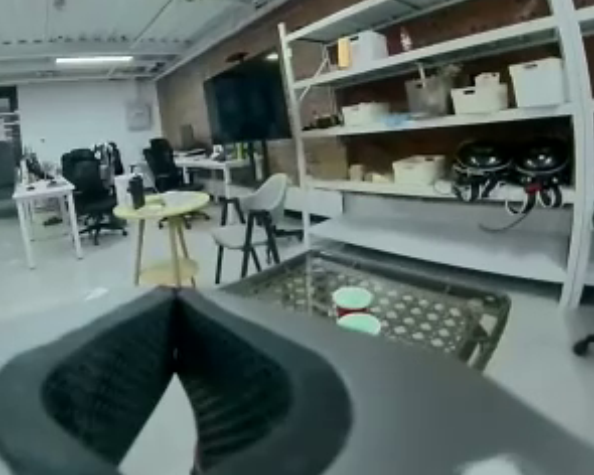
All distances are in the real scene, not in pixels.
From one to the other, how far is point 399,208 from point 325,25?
1.68 m

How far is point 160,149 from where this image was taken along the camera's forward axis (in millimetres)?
3557

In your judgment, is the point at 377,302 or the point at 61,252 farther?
the point at 61,252

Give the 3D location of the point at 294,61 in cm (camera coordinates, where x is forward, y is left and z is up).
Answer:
(305.7, -8.5, 189.3)

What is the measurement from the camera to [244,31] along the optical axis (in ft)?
11.06

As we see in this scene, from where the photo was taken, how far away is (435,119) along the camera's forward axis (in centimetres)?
180.8

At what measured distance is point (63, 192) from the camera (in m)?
2.28

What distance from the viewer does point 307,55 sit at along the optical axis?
2938mm

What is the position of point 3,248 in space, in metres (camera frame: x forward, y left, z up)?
(2.619, 3.408, -0.413)

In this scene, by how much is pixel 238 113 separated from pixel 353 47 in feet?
3.80

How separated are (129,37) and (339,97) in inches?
133.55

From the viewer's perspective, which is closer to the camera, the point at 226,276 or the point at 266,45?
the point at 226,276

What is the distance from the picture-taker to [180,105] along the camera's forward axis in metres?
4.98

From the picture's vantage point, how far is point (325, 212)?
3.40 m

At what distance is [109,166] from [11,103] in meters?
2.55

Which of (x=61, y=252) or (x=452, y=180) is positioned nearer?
(x=452, y=180)

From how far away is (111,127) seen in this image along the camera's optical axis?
4.53 metres
